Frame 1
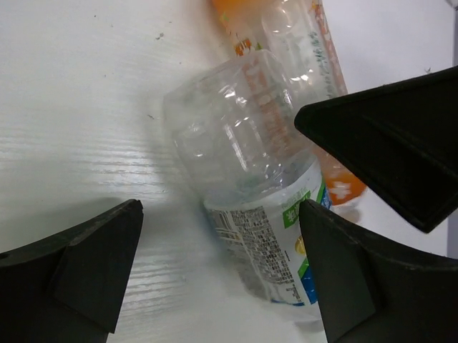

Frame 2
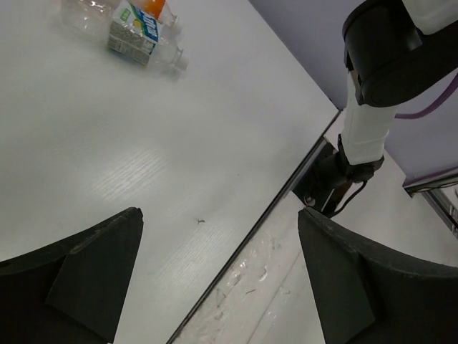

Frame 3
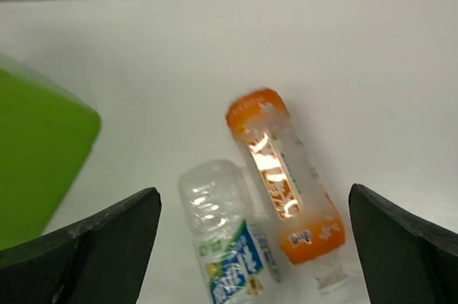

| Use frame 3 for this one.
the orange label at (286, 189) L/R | Right |
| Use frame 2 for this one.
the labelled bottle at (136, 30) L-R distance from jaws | Left 5.2 inches |
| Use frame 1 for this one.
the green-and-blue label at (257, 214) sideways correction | Right 0.7 inches |
